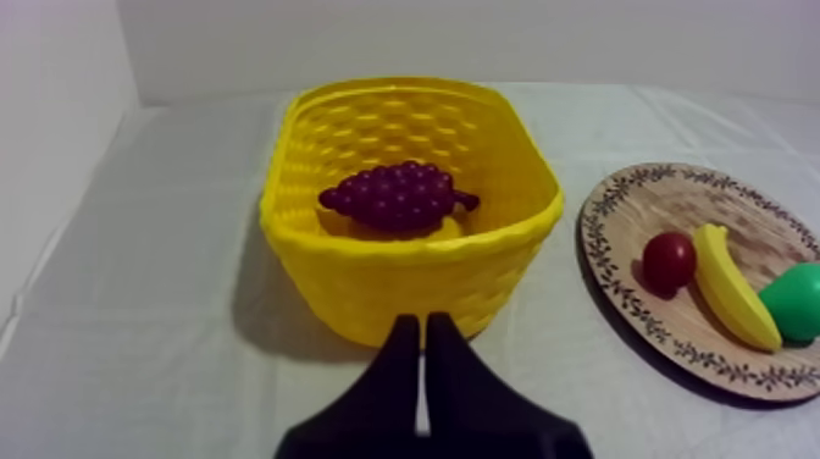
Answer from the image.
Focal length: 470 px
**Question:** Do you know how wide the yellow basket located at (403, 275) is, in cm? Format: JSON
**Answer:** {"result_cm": 18.5}

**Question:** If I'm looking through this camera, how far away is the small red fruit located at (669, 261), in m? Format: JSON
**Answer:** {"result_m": 0.349}

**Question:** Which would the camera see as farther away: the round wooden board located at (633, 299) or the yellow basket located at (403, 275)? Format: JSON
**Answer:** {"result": "round wooden board"}

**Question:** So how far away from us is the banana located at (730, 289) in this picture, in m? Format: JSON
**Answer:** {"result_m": 0.328}

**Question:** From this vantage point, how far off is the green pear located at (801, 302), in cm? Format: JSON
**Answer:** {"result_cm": 29.3}

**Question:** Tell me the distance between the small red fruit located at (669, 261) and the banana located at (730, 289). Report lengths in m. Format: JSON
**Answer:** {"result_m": 0.063}

